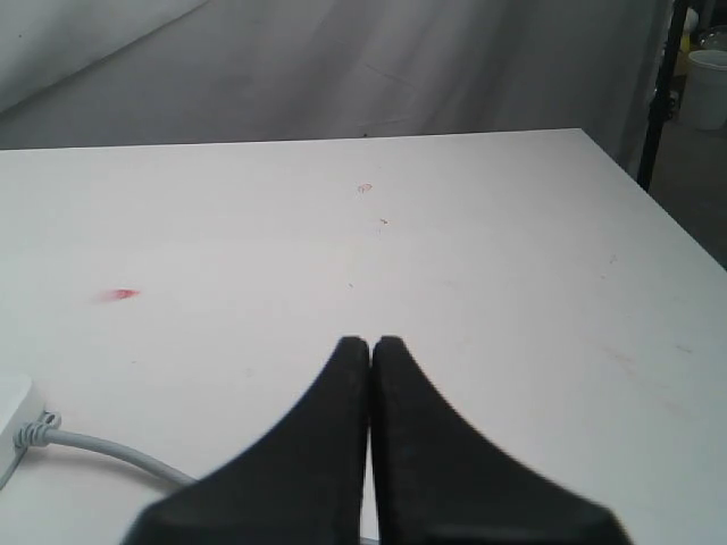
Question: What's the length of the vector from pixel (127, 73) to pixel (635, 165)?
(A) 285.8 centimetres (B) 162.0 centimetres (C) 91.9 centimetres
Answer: (C) 91.9 centimetres

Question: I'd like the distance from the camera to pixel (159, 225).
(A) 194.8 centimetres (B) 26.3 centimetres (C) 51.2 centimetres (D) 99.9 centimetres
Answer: (C) 51.2 centimetres

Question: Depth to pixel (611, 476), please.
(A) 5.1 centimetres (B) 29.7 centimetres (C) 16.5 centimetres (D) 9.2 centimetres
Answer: (B) 29.7 centimetres

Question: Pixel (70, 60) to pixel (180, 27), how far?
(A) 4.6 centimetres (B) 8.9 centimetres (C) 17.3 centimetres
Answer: (C) 17.3 centimetres

